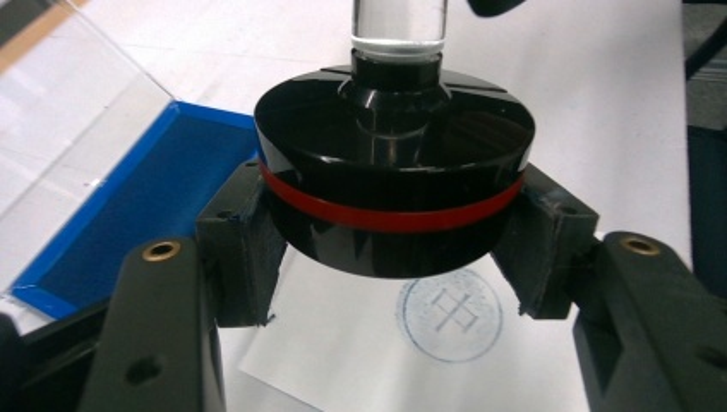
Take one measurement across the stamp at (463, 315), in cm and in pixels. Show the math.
True span ~ 4.1 cm
Edges: (401, 329), (500, 307)
Span in the image = sqrt((500 - 401)**2 + (329 - 307)**2) = 101 px
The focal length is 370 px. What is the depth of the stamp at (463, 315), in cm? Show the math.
Depth = focal length * true span / span in the image = 370 * 4.1 / 101 = 15.0 cm
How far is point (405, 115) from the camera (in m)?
0.063
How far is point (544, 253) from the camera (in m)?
0.066
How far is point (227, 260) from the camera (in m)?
0.062
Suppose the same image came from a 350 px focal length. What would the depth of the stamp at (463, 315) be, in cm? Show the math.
Depth = focal length * true span / span in the image = 350 * 4.1 / 101 = 14.2 cm
